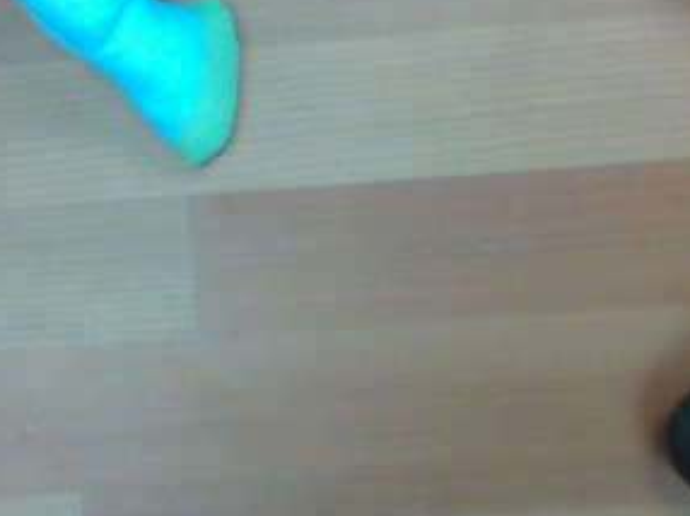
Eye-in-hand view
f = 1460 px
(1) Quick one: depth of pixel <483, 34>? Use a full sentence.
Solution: In camera coordinates, pixel <483, 34> has a depth of 42.8 centimeters.
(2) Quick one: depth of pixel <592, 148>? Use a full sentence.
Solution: In camera coordinates, pixel <592, 148> has a depth of 42.7 centimeters.
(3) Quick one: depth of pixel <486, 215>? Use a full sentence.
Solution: In camera coordinates, pixel <486, 215> has a depth of 42.5 centimeters.
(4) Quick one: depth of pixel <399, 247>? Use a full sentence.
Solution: In camera coordinates, pixel <399, 247> has a depth of 42.3 centimeters.
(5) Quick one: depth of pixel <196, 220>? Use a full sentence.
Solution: In camera coordinates, pixel <196, 220> has a depth of 42.2 centimeters.
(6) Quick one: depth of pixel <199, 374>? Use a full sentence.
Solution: In camera coordinates, pixel <199, 374> has a depth of 41.9 centimeters.
